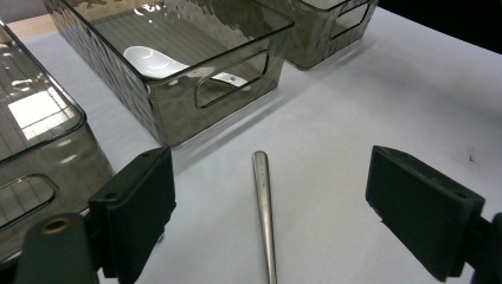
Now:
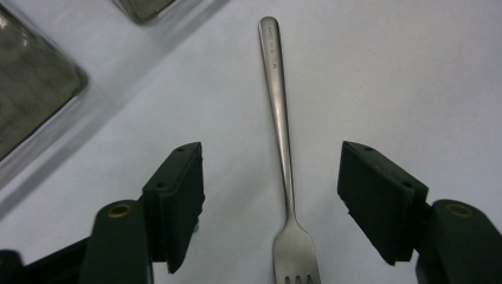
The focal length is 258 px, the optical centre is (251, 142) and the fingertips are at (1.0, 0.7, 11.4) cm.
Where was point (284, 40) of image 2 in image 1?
[271, 167]
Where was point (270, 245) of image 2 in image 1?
out of view
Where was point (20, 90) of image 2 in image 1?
[79, 184]
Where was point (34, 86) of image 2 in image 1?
[88, 183]
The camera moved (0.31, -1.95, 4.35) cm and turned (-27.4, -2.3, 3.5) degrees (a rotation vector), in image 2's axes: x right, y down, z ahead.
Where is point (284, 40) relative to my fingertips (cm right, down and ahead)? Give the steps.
In image 1: (271, 167)
Lens distortion: small
With the camera's turn undone = (271, 167) rotated by (27.4, 2.3, -3.5) degrees = (281, 37)
Shift in x = 281 - 284 = -3 px, too small to triangulate
Depth ~ 16.9 cm
Right of the camera = (x - centre x) * depth / focal length = (284 - 251) * 16.9 / 258 = 2.2 cm
Down from the camera = (y - centre y) * depth / focal length = (40 - 142) * 16.9 / 258 = -6.7 cm
Offset = (right, down, depth) - fingertips = (2.2, -6.7, 16.9) - (1.0, 0.7, 11.4) = (1.2, -7.4, 5.5) cm
Between the fingers? no
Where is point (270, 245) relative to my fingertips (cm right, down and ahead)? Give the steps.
In image 1: out of view, so can't triangulate
Depth ~ 14.3 cm
Right of the camera = (x - centre x) * depth / focal length = (270 - 251) * 14.3 / 258 = 1.1 cm
Down from the camera = (y - centre y) * depth / focal length = (245 - 142) * 14.3 / 258 = 5.7 cm
Offset = (right, down, depth) - fingertips = (1.1, 5.7, 14.3) - (1.0, 0.7, 11.4) = (0.1, 5.0, 2.9) cm
Between the fingers? no
